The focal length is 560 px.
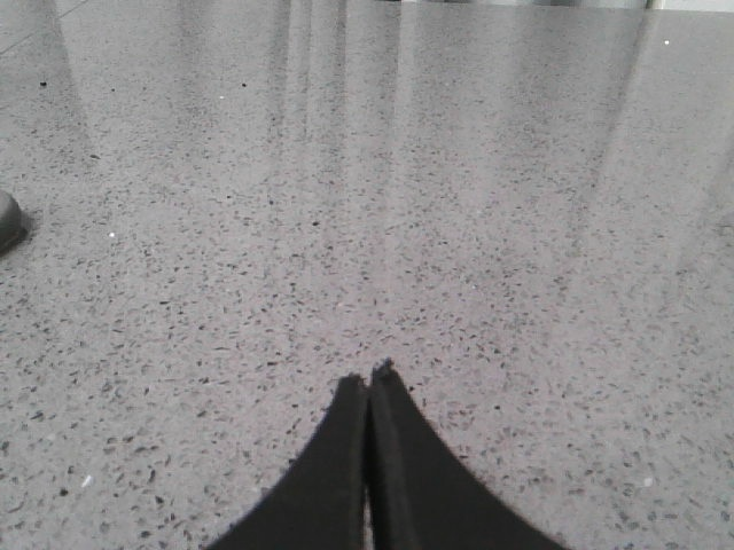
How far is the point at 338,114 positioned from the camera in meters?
0.337

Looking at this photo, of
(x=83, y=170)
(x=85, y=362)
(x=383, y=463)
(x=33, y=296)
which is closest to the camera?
(x=383, y=463)

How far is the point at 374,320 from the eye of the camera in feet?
0.637

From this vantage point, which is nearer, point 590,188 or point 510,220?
point 510,220

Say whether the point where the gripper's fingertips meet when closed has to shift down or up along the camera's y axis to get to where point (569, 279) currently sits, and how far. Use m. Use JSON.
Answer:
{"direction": "up", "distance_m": 0.026}

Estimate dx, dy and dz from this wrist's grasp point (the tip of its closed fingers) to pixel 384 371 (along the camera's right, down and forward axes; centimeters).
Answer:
(0.3, 0.1, 5.3)

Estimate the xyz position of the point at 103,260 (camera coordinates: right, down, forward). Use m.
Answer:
(-0.102, -0.001, 0.216)

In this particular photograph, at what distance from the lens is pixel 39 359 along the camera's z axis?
17.5 centimetres

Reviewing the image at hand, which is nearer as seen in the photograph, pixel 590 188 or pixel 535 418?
pixel 535 418

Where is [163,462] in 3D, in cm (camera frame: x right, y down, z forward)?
(-5.5, 5.2, 14.9)

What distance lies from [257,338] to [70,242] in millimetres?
96

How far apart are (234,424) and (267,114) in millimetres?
222

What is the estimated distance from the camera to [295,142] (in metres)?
0.303

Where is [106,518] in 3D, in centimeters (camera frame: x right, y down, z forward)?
(-6.4, 6.1, 13.6)

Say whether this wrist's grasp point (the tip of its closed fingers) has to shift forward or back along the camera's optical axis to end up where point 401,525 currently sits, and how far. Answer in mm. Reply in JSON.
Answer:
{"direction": "back", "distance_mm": 53}

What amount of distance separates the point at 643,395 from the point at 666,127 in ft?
0.738

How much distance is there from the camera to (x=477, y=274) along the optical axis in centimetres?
21.7

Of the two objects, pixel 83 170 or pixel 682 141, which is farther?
pixel 682 141

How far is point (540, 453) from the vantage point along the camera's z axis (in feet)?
0.508

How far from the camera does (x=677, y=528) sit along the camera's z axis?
139 mm

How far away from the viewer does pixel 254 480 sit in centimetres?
14.5

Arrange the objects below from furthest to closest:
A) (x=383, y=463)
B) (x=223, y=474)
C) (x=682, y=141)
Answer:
(x=682, y=141) → (x=223, y=474) → (x=383, y=463)

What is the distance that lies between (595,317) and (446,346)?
5.7 centimetres

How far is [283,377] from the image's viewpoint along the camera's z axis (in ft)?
0.565

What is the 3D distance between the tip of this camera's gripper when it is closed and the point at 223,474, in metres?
0.054

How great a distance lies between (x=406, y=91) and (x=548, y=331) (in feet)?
0.746
